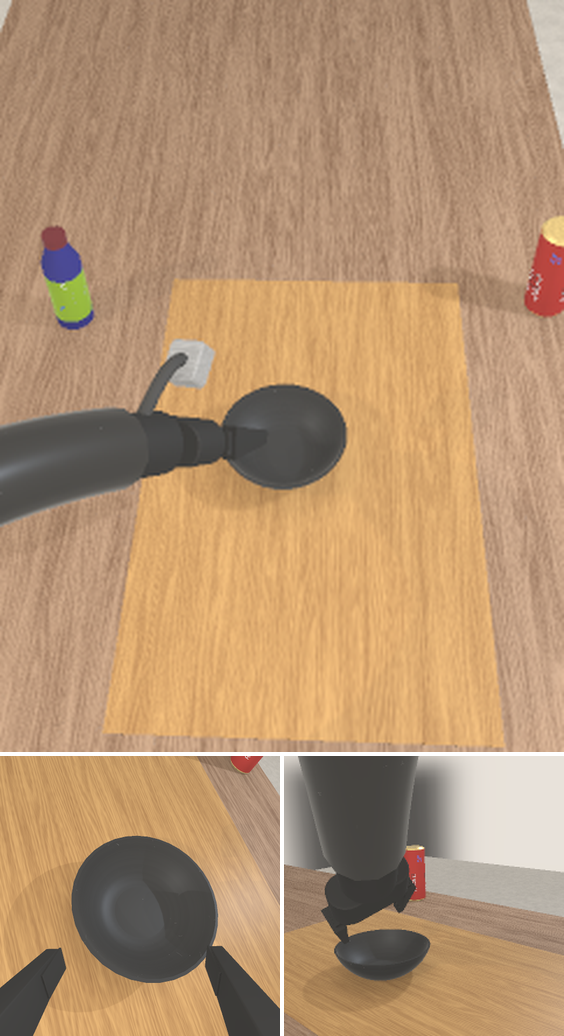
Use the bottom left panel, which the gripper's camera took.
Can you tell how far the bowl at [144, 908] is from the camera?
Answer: 22.2 cm
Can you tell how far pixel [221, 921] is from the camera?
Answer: 25.2 cm
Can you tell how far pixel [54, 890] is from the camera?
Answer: 20.6 cm
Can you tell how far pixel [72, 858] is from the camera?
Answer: 22.4 cm
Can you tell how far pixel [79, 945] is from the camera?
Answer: 19.3 cm
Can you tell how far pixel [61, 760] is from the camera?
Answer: 27.1 cm
